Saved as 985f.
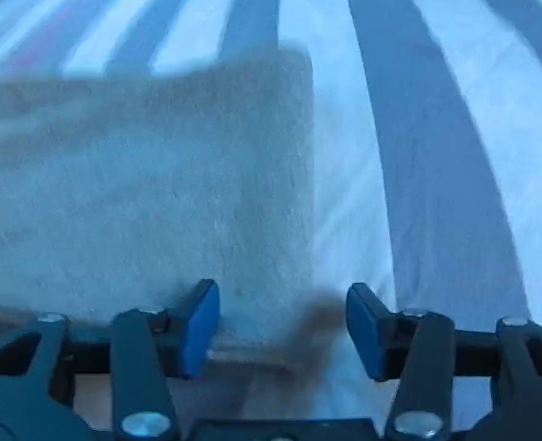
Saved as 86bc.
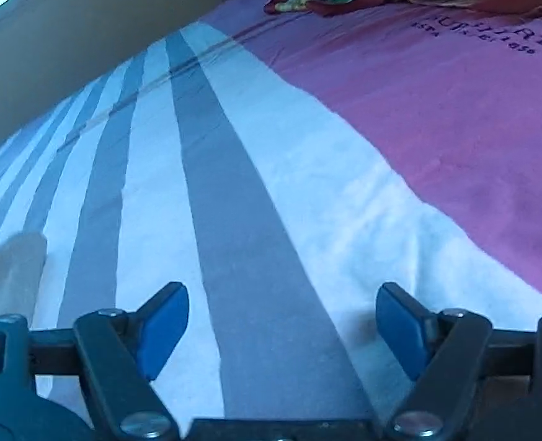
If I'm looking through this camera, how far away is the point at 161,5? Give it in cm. 178.1 centimetres
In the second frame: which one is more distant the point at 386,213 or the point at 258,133 the point at 258,133
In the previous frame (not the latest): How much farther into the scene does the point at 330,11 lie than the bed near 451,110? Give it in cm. 10.5 centimetres
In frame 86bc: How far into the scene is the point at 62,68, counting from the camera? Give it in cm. 176.8 centimetres
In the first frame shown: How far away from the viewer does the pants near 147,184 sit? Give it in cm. 21.9 centimetres
